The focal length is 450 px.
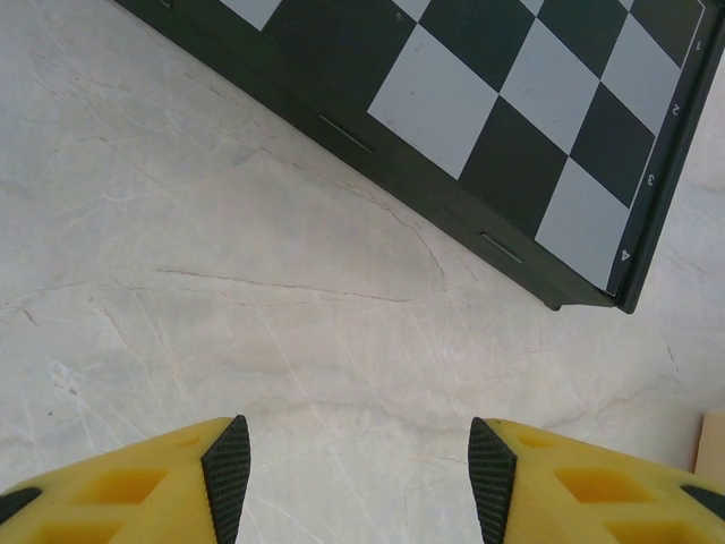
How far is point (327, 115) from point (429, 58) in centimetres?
4.1

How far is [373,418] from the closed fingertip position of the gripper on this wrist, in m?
0.095

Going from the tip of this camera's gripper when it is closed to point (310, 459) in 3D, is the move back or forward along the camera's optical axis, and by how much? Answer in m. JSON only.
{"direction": "forward", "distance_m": 0.081}

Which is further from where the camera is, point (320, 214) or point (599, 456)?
point (320, 214)

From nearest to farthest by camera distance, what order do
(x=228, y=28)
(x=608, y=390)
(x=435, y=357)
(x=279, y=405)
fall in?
(x=228, y=28), (x=279, y=405), (x=435, y=357), (x=608, y=390)

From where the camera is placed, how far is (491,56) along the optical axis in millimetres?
165

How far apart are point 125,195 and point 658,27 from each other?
0.241 m

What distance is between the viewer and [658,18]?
20.3 cm

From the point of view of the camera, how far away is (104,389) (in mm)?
148

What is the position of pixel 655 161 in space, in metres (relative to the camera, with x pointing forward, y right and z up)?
(0.198, 0.135, 0.050)

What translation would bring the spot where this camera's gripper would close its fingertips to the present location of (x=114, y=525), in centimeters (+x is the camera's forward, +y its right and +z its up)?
(-3.7, -3.1, 0.3)

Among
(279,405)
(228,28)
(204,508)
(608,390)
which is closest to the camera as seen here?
(204,508)

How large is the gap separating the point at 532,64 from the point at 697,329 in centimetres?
20.4

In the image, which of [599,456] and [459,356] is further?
[459,356]

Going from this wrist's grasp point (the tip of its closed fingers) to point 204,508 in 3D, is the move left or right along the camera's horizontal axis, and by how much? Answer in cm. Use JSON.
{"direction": "left", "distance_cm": 2.4}

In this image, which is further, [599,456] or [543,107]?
[543,107]

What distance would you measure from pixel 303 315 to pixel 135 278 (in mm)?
61

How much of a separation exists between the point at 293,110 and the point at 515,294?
0.133 meters

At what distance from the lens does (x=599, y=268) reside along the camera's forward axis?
0.593 feet

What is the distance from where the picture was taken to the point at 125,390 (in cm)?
15.0

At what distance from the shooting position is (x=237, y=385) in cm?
16.4

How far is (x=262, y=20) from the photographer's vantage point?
0.435 ft

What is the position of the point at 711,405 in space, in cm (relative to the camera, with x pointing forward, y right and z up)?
(27.0, 21.8, -8.1)

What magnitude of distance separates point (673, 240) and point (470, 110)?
185mm

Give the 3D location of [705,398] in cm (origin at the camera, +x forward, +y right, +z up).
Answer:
(26.8, 21.3, -7.6)

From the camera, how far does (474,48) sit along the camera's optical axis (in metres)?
0.162

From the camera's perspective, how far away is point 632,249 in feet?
0.620
